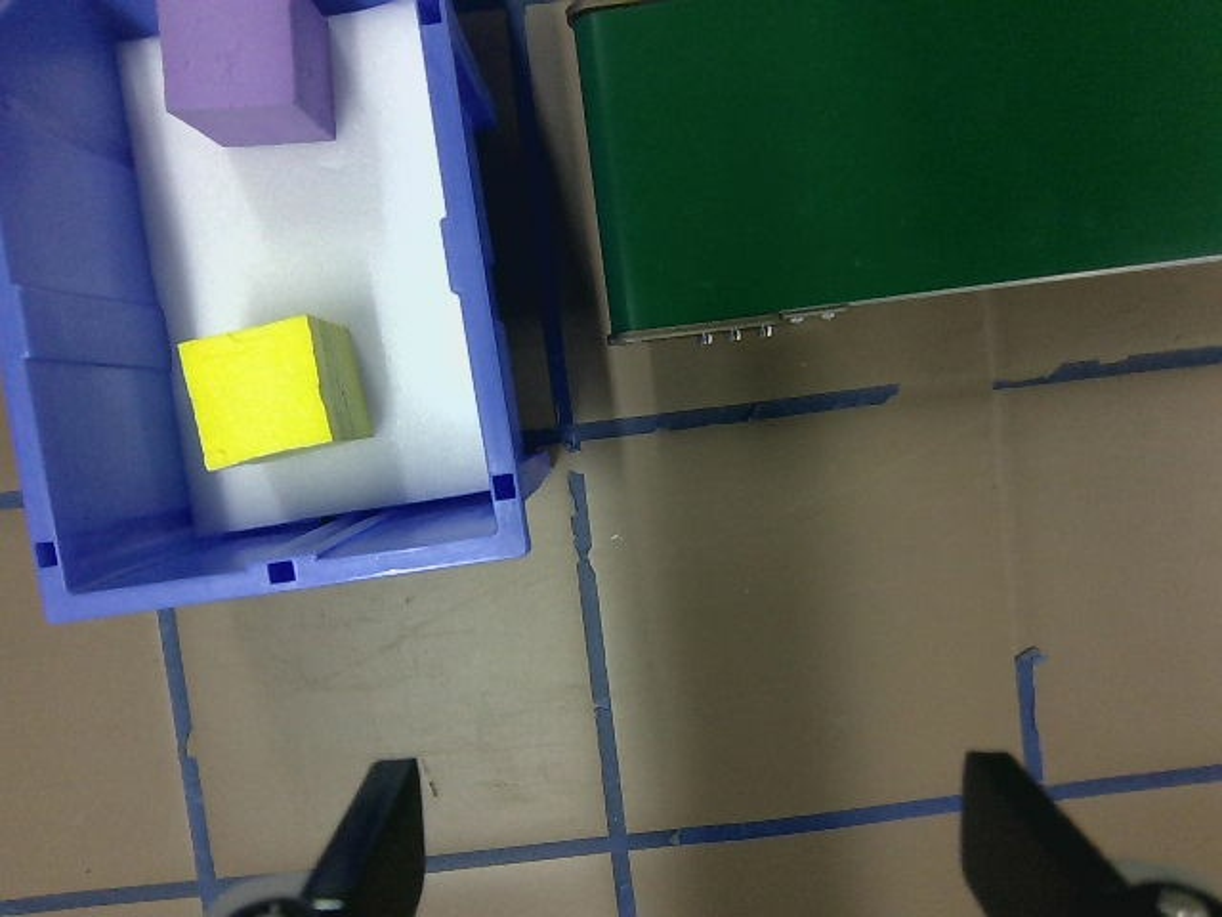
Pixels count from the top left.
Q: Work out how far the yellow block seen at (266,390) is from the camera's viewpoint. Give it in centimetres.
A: 40.0 centimetres.
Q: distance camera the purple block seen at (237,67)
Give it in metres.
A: 0.398 metres.
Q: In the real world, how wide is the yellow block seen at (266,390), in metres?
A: 0.080 metres.
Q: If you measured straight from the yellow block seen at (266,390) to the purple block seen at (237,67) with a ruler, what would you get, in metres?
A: 0.146 metres.
